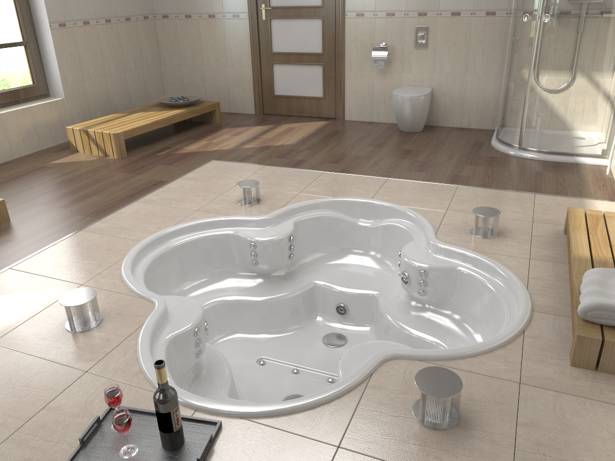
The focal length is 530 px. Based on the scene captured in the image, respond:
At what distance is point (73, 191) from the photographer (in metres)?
3.84

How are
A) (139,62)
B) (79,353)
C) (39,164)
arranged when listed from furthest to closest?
(139,62), (39,164), (79,353)

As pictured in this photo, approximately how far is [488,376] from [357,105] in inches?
160

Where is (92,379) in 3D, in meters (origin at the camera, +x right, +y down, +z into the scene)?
(-0.79, 0.55, 1.96)

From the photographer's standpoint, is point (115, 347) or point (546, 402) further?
point (115, 347)

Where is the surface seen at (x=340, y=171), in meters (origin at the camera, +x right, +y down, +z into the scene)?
(0.26, -0.45, 4.08)

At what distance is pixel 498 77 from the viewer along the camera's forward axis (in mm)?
4914

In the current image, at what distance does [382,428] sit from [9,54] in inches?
183

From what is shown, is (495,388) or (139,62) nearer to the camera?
(495,388)

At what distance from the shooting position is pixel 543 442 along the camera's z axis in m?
1.63

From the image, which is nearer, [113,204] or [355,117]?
[113,204]

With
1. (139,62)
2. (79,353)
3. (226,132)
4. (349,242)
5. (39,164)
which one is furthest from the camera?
(139,62)

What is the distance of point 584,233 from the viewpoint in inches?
104

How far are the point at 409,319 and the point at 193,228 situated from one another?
1375 millimetres

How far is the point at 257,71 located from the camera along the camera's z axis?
581 centimetres

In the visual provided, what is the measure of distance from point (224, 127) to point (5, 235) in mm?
2737

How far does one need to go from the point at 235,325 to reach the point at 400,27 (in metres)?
3.38

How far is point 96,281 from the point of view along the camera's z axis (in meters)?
2.62

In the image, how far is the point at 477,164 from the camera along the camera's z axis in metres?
4.16

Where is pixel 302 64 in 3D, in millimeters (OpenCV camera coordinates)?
(-47, -1747, 5605)

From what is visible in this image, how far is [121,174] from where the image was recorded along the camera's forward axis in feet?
13.6

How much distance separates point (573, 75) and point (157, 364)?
3.70m

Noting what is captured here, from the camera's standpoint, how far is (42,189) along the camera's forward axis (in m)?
3.87
